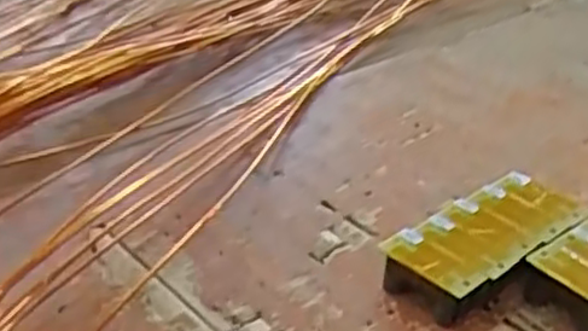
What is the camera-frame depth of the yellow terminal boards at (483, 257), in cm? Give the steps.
Edge pixels: (391, 293), (535, 179)
Physical span parallel to the image plane ≈ 13.4 cm
Span in the image = √((535 − 391)² + (293 − 179)²) = 184 px
Focal length ≈ 820 px
Distance = focal length × physical span / span in the image = 820 × 13.4 / 184 = 59.7 cm
